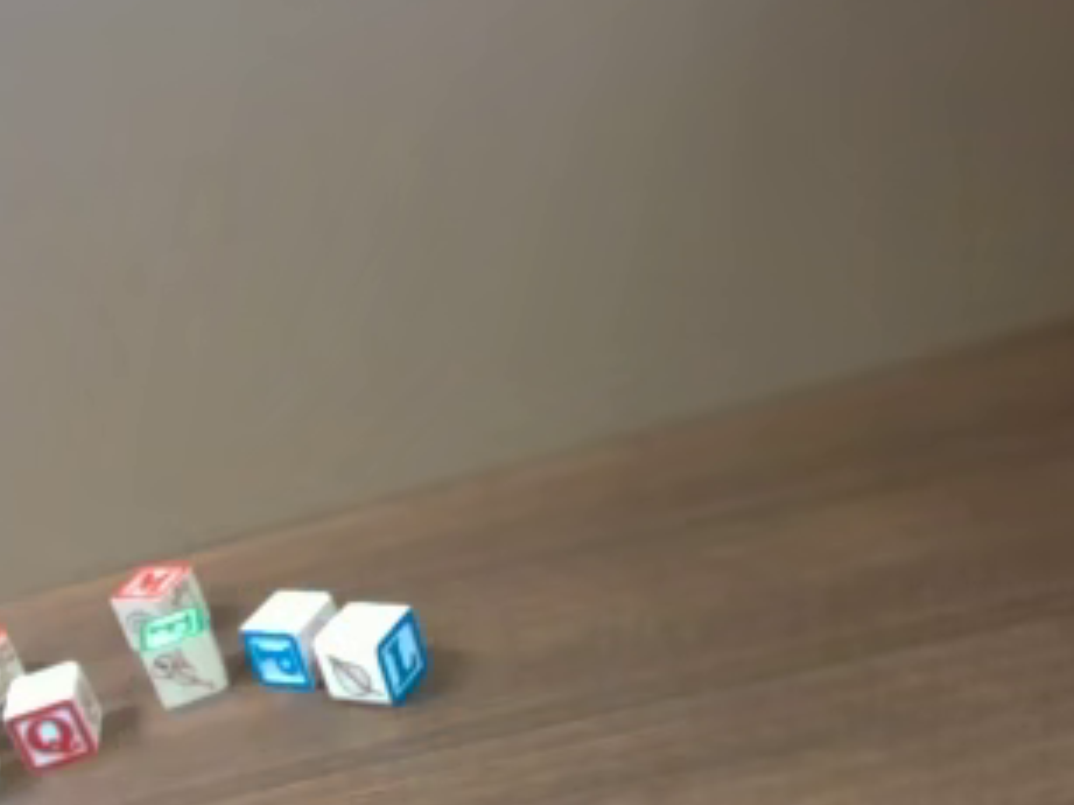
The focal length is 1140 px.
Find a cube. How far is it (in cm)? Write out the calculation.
Pixel: (372, 649)
Endpoints: (316, 652), (428, 652)
Span in pixels = 428 − 316 = 112 px
Actual span ≈ 4.5 cm
Distance from the camera = focal length × actual span / span in pixels = 1140 × 4.5 / 112 = 45.8 cm
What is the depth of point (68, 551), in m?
0.635
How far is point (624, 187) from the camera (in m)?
0.572
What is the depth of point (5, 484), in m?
0.615
